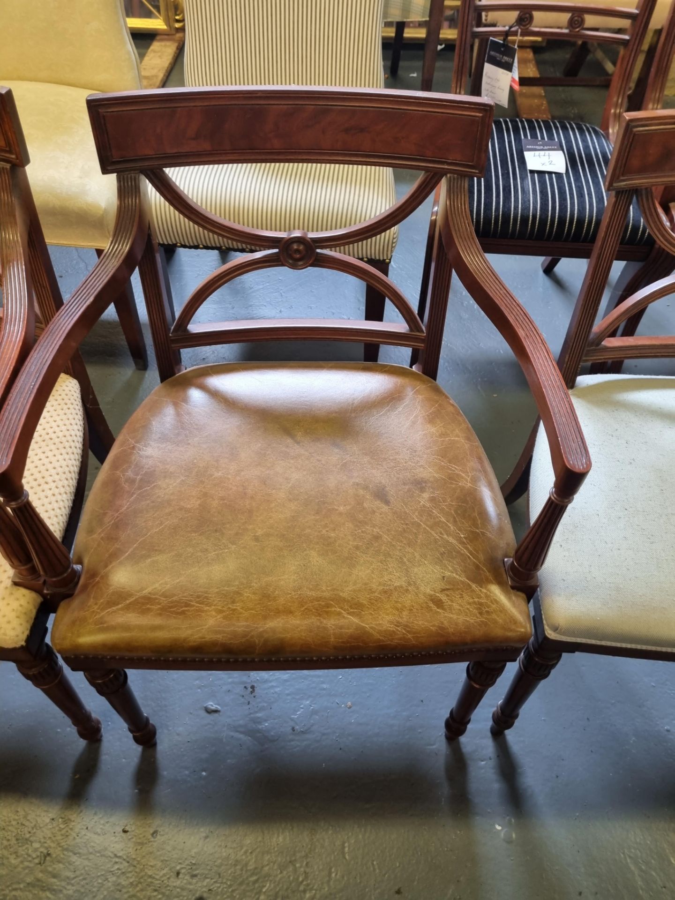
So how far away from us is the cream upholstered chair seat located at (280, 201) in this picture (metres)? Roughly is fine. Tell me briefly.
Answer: Approximately 1.5 meters.
